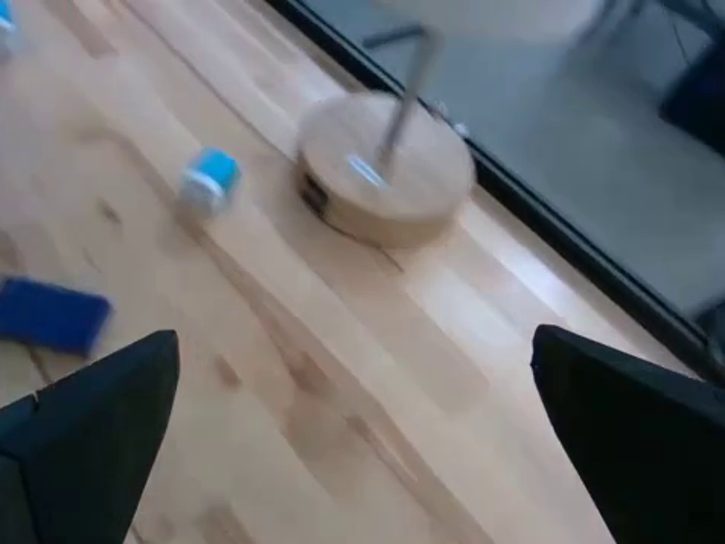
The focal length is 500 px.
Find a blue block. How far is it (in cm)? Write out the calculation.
Location: (43, 314)
Edge pixels: (37, 345), (50, 285)
Apparent size = √((50 - 37)² + (345 - 285)²) = 61 px
True size ≈ 3.5 cm
Depth = focal length × true size / apparent size = 500 × 3.5 / 61 = 28.7 cm
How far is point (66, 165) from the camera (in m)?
0.36
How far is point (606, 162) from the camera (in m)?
2.10
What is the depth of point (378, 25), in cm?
225.0
